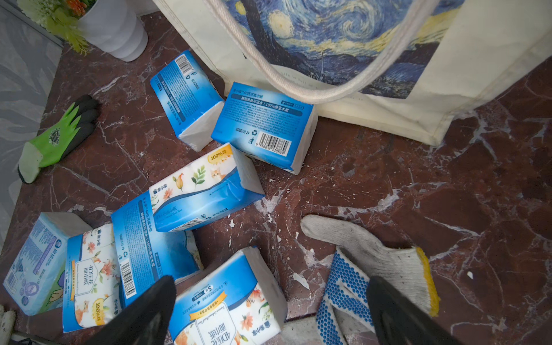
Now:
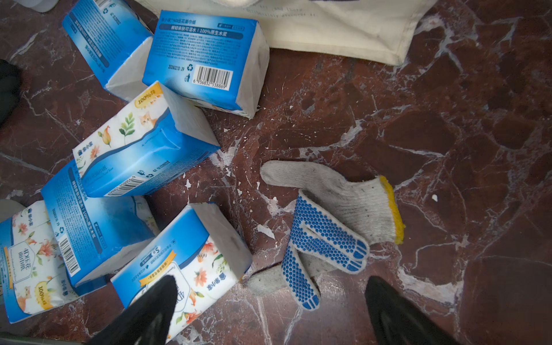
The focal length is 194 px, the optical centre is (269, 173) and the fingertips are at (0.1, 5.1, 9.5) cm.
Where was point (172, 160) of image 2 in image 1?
[230, 208]
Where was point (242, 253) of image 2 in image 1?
[281, 301]
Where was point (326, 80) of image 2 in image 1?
[366, 150]
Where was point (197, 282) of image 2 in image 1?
[243, 326]
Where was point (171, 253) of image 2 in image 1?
[222, 294]
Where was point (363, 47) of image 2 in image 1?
[403, 126]
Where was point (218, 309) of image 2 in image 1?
out of view
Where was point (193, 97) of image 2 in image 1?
[251, 154]
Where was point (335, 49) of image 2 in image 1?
[377, 125]
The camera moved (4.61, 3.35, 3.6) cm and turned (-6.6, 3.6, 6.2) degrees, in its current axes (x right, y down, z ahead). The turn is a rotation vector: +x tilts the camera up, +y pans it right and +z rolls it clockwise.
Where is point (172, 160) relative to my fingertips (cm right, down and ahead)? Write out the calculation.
In image 1: (230, 208)
Lens distortion: small
With the camera's turn undone = (230, 208) rotated by (6.6, -3.6, -6.2) degrees = (221, 190)
Shift in x = 221 - 172 = 49 px
Pixels from centre = 221 - 269 = -48 px
Depth = (focal length * move right - pixels from centre * move ahead) / shift = (194 * 4.61 - (-48) * 3.6) / 49 = (894.34 - (-172.8)) / 49 = 1067.14 / 49 = 21.8 cm
Right of the camera = (x - centre x) * depth / focal length = (172 - 269) * 21.8 / 194 = -10.9 cm
Down from the camera = (y - centre y) * depth / focal length = (160 - 173) * 21.8 / 194 = -1.5 cm
From the fingertips = (right, down, depth) - fingertips = (-10.9, -1.5, 21.8) - (0.1, 5.1, 9.5) = (-11.0, -6.6, 12.3) cm
Is that point where the fingertips would close? no
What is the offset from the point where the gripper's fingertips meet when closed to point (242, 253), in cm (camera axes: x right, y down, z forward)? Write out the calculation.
In image 1: (281, 301)
Lens distortion: small
With the camera's turn undone = (281, 301) rotated by (6.6, -3.6, -6.2) degrees = (280, 269)
Shift in x = 280 - 242 = 38 px
Pixels from centre = 280 - 269 = 11 px
Depth = (focal length * move right - pixels from centre * move ahead) / shift = (194 * 4.61 - 11 * 3.6) / 38 = (894.34 - 39.6) / 38 = 854.74 / 38 = 22.5 cm
Right of the camera ≈ -3.1 cm
Down from the camera ≈ 8.7 cm
From the fingertips = (right, down, depth) - fingertips = (-3.1, 8.7, 22.5) - (0.1, 5.1, 9.5) = (-3.2, 3.6, 13.0) cm
Is that point where the fingertips would close? no
